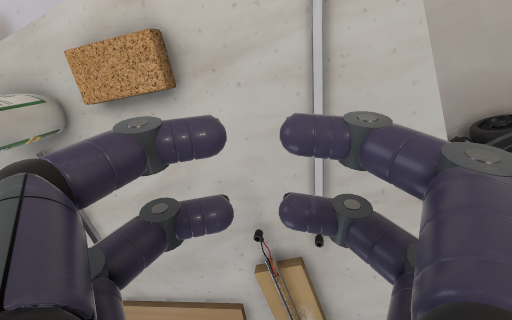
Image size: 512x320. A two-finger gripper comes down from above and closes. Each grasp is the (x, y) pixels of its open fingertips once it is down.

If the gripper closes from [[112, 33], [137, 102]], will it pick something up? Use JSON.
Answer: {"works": true}

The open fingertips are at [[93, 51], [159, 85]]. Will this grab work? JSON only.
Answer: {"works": false, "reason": "too_narrow"}

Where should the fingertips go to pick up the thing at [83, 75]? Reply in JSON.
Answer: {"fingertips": [[113, 30], [138, 104]]}

